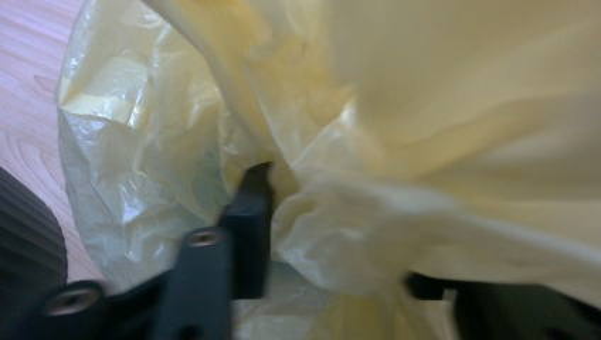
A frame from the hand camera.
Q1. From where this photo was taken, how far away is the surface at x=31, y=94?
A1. Its depth is about 25.5 centimeters.

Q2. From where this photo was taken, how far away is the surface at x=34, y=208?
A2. Its depth is about 18.6 centimeters.

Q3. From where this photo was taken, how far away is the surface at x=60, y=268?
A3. Its depth is about 17.7 centimeters.

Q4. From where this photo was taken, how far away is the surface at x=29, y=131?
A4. Its depth is about 23.5 centimeters.

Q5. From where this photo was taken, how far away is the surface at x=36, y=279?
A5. Its depth is about 15.8 centimeters.

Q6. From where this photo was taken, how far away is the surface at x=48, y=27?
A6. Its depth is about 30.2 centimeters.

